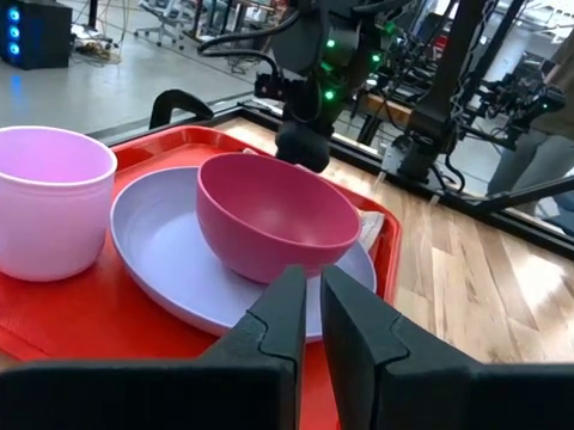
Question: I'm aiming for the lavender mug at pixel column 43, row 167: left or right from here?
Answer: That's left.

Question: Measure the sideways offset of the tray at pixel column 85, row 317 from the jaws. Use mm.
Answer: Around 151 millimeters left.

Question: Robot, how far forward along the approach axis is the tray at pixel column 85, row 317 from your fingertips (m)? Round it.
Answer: Roughly 0.14 meters.

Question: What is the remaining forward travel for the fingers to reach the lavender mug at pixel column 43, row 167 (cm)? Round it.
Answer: About 20 centimeters along the axis.

